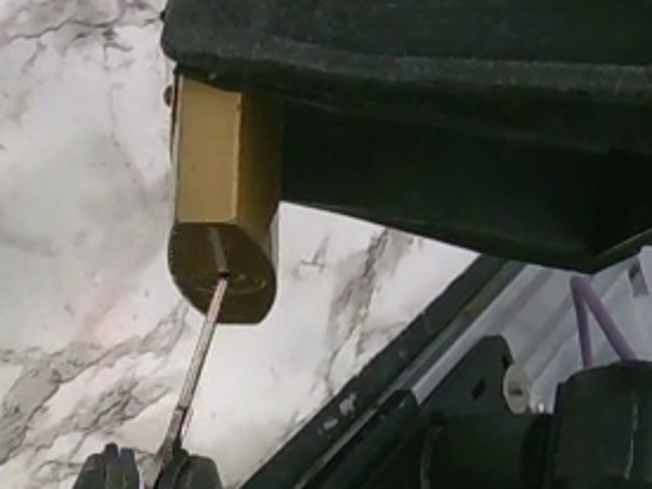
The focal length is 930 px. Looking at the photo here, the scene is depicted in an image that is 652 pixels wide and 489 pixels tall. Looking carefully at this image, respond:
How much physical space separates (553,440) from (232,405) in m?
0.150

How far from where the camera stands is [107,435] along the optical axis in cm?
33.1

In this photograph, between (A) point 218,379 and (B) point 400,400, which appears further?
(B) point 400,400

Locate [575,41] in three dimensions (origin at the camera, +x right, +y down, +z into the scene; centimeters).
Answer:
(3.1, -2.5, 12.5)

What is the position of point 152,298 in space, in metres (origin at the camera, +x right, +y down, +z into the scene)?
(-0.068, 0.021, 0.360)

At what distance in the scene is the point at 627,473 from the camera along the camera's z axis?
385mm

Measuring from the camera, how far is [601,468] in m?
0.390

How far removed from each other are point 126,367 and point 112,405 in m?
0.016

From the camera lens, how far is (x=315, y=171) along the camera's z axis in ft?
0.613

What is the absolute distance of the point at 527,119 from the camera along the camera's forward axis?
0.406 feet

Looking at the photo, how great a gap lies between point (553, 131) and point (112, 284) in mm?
247

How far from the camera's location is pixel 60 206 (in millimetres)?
332

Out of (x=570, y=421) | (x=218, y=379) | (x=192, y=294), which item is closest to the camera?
(x=192, y=294)

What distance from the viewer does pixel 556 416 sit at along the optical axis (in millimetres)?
437

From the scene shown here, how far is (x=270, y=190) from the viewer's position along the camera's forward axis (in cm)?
14.0

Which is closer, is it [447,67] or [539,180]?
[447,67]

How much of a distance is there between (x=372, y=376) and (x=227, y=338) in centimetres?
10.3

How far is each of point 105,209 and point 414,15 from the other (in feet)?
0.794

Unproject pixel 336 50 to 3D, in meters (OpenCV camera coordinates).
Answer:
(0.001, -0.024, 0.124)

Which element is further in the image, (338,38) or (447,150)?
(447,150)

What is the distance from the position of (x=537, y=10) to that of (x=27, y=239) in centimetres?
23.4

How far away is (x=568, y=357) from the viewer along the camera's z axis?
636mm

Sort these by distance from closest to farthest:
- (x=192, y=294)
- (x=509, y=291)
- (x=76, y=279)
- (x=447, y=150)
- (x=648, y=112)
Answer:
(x=648, y=112) → (x=192, y=294) → (x=447, y=150) → (x=76, y=279) → (x=509, y=291)
